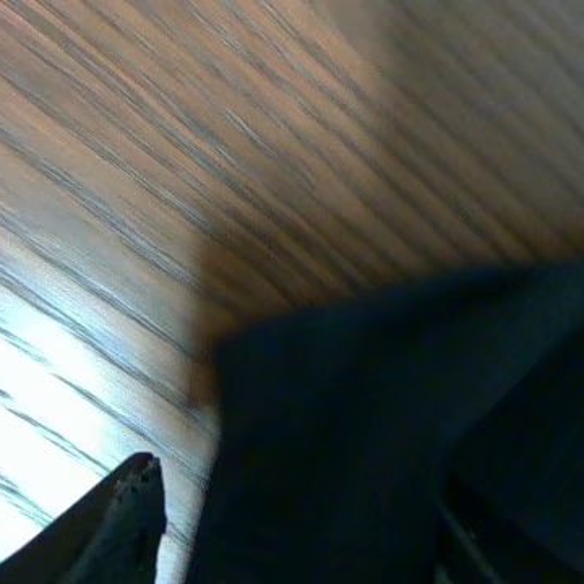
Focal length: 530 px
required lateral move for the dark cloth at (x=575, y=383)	Right.
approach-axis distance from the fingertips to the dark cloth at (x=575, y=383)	0.029 m.
